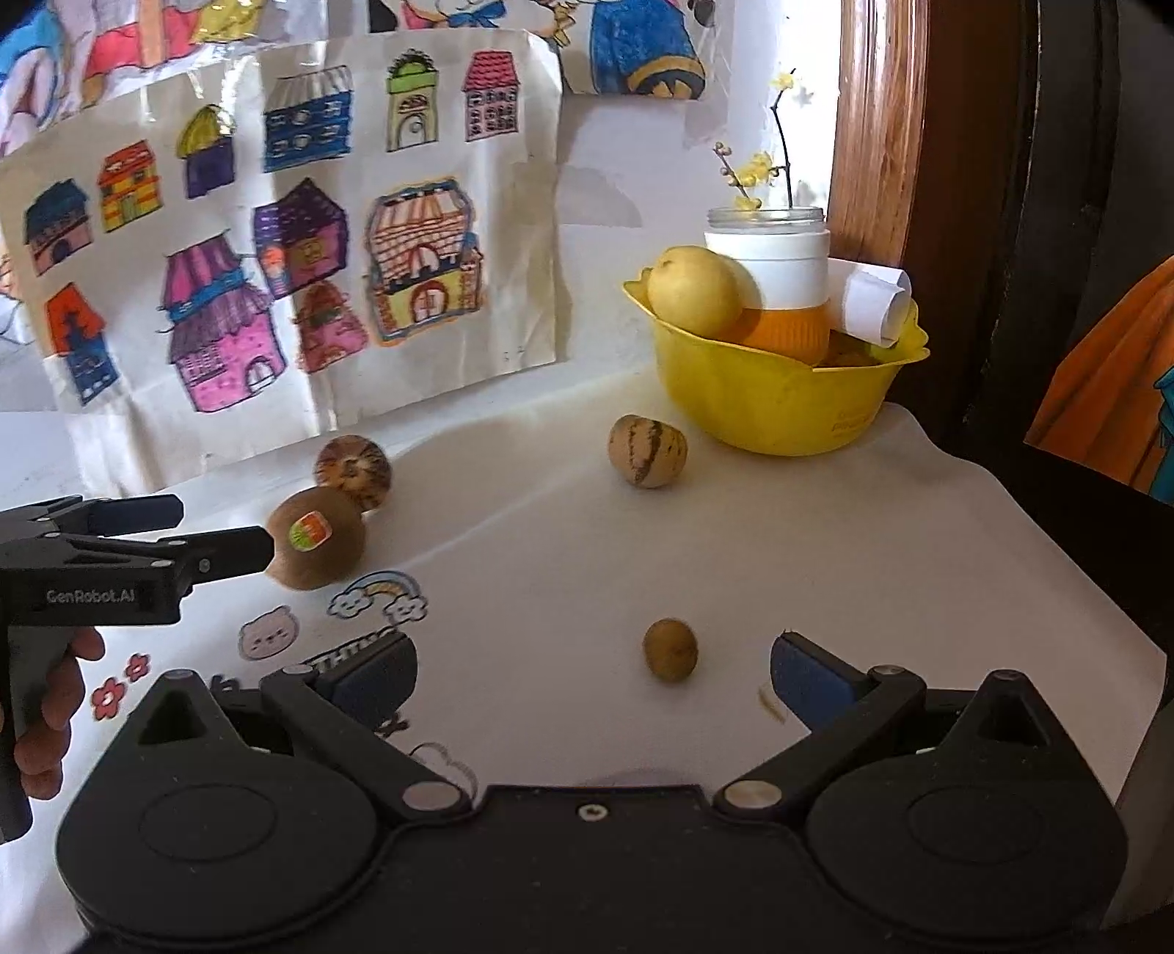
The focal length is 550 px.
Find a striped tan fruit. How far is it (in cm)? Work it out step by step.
Location: (650, 452)
Edges: (608, 443), (684, 463)
Apparent size = √((684 - 608)² + (463 - 443)²) = 79 px
True size ≈ 4.8 cm
Distance from the camera = focal length × true size / apparent size = 550 × 4.8 / 79 = 33.4 cm
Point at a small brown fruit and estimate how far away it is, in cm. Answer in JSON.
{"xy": [320, 534], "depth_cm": 26.5}
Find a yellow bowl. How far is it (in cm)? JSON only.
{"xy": [760, 402], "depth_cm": 31.7}
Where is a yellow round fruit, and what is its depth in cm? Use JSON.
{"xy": [695, 296], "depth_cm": 28.7}
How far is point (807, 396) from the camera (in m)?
0.302
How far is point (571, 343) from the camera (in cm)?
42.9
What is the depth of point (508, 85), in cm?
27.2
